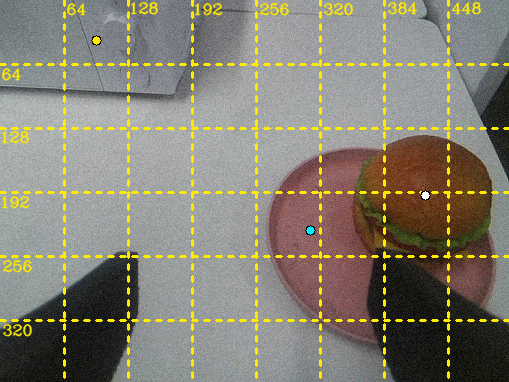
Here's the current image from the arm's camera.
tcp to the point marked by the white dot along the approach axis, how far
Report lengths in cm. Something like 18.3 cm.
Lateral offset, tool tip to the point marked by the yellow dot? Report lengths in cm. Roughly 17.4 cm to the left for the point marked by the yellow dot.
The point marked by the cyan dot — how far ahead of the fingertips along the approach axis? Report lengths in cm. Approximately 24.8 cm.
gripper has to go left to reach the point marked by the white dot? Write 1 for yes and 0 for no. 0
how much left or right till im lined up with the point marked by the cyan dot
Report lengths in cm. About 6.1 cm to the right, I think.
